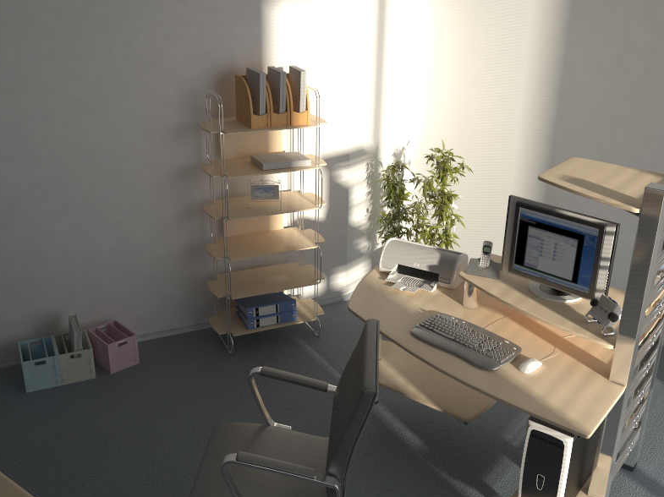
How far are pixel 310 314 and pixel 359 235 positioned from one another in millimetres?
760

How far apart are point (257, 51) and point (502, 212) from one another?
2.05m

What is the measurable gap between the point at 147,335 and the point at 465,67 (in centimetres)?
275

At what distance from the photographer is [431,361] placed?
10.4 ft

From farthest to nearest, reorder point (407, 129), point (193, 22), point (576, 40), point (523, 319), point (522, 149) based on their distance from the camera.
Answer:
point (407, 129) → point (522, 149) → point (576, 40) → point (193, 22) → point (523, 319)

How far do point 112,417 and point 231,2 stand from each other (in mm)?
2362

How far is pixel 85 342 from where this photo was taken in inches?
177

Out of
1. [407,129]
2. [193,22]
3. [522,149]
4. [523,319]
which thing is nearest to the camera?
[523,319]

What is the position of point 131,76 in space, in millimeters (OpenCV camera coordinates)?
(-1101, -946, 4148)

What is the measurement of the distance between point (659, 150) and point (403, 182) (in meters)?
1.65

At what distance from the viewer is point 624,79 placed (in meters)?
4.46

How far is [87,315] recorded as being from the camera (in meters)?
4.54

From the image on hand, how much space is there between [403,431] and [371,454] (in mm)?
254

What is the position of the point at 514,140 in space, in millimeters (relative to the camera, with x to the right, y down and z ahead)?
(1232, -727, 5019)

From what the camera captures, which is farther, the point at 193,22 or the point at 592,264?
the point at 193,22

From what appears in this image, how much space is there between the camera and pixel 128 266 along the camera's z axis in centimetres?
454

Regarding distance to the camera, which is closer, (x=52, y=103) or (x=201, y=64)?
(x=52, y=103)

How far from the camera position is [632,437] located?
3573 millimetres

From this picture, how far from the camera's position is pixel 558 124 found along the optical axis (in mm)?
4793

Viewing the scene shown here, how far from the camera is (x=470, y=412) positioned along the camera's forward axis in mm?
3590

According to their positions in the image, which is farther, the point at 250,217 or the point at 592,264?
the point at 250,217

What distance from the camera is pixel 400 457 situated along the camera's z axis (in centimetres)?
371

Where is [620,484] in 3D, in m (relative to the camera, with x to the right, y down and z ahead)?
(1.37, 1.13, 3.55)
